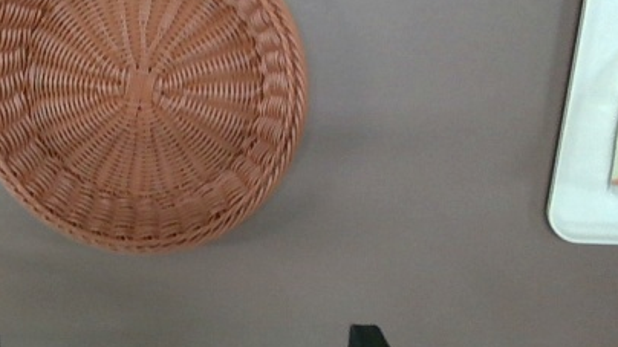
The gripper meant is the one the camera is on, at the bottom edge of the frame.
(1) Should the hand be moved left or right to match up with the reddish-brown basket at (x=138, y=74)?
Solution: Left
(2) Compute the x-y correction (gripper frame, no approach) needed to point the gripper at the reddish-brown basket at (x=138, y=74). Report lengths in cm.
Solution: Left 6.3 cm, then up 5.2 cm
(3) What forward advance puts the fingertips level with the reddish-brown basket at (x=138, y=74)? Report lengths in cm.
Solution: 39.9 cm
